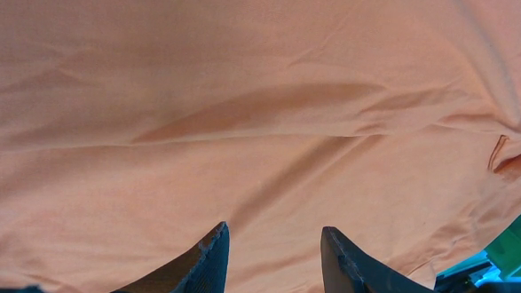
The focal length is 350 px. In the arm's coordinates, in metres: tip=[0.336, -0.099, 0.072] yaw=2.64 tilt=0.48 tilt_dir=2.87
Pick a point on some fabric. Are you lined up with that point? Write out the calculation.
Fabric: at (377, 105)
Spot straight below the gripper: (227, 149)
Error right in the image ≈ 0.099 m
Error up in the image ≈ 0.002 m
Image right, in the arm's axes = (cos(yaw), sin(yaw)) = (cos(2.64), sin(2.64)) = (-0.877, 0.481)
Image up, in the arm's axes = (-sin(yaw), cos(yaw)) = (-0.481, -0.877)
Move = error right * image right + error up * image up = 0.099 * (-0.877, 0.481) + 0.002 * (-0.481, -0.877) = (-0.088, 0.046) m
Target = tip + move = (0.336, -0.099) + (-0.088, 0.046) = (0.248, -0.053) m
Length of the move = sqrt((-0.088)^2 + 0.046^2) = 0.099 m
Lined up (within 0.02 m)? 0.099 >= 0.02, so no
